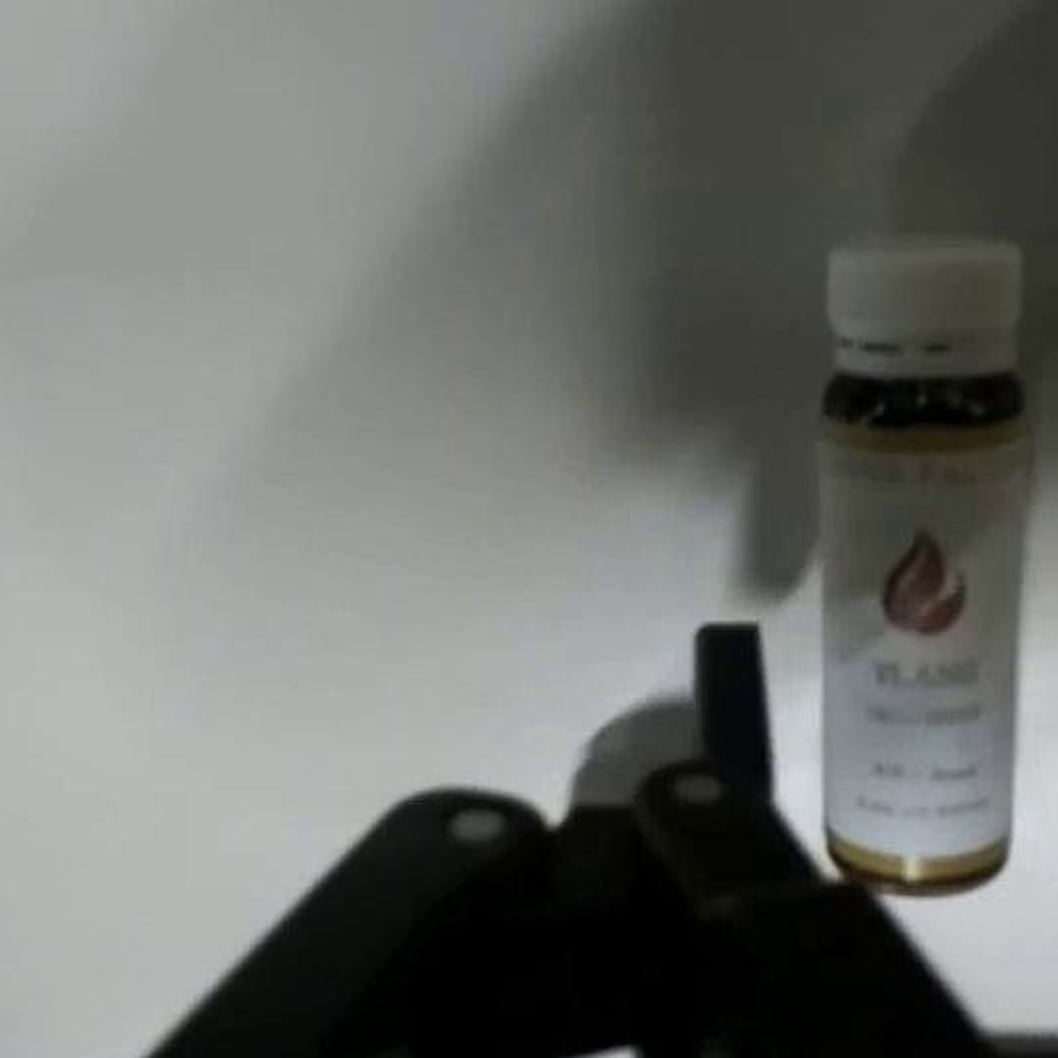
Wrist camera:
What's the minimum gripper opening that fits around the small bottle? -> 0.022 meters
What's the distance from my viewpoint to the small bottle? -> 0.156 meters
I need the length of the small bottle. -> 0.075 meters
